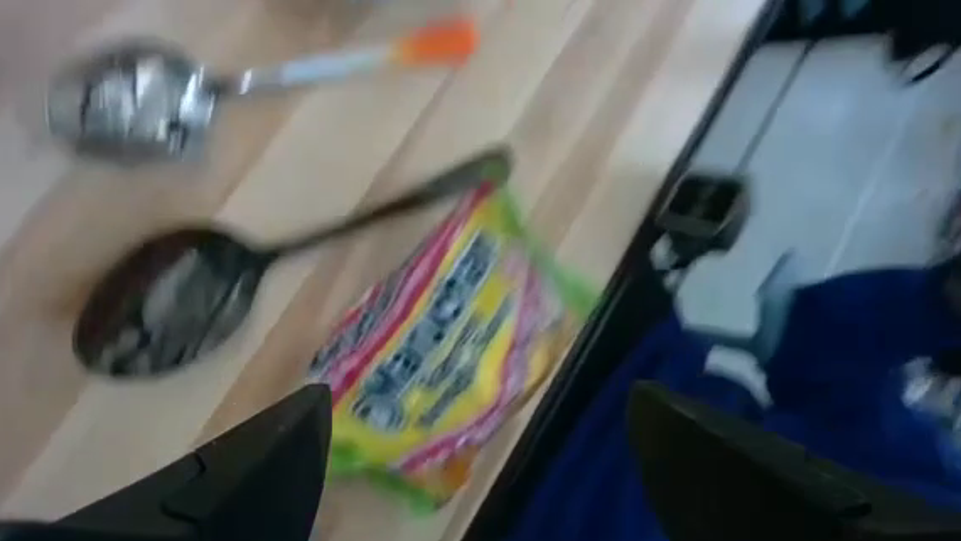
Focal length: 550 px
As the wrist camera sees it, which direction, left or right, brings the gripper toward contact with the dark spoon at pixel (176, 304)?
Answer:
Left
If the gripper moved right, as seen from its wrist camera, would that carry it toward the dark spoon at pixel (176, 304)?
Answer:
No
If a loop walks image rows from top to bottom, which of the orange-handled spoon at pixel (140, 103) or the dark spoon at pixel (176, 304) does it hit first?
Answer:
The orange-handled spoon
